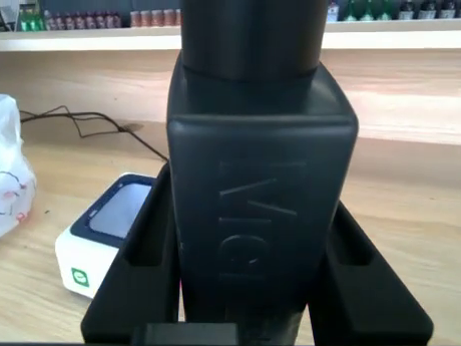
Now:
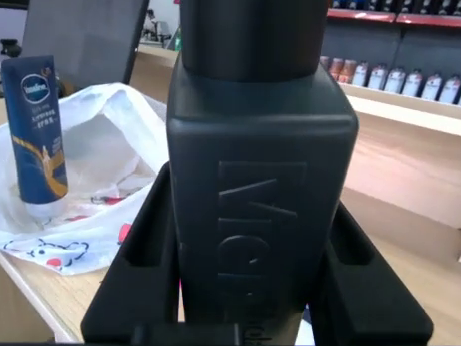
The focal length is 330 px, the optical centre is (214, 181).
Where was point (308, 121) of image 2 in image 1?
on the gripper
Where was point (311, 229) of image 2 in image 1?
on the gripper
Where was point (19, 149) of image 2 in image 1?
out of view
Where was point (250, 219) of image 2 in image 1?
on the gripper
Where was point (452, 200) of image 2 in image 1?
hidden
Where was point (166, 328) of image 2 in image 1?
on the gripper
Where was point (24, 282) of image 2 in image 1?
out of view
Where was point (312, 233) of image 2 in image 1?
on the gripper
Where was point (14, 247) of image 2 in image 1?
out of view
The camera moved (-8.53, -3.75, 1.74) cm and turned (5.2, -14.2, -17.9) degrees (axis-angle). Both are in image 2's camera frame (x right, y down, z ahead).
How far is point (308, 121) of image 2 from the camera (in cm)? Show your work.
Match in image 1: it moves with the camera, so can't triangulate
Depth by eye: about 5.5 cm
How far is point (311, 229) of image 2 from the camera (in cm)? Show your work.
Match in image 1: it moves with the camera, so can't triangulate
Depth by eye: about 6.9 cm
